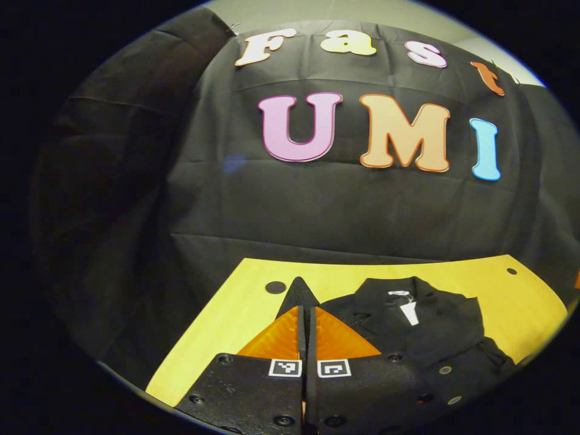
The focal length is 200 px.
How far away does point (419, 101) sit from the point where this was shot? 430 mm
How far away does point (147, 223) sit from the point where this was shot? 558 mm
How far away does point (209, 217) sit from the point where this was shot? 744 mm
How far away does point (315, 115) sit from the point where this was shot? 564 mm
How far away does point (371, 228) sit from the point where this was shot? 609 mm
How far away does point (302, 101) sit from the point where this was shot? 561 mm
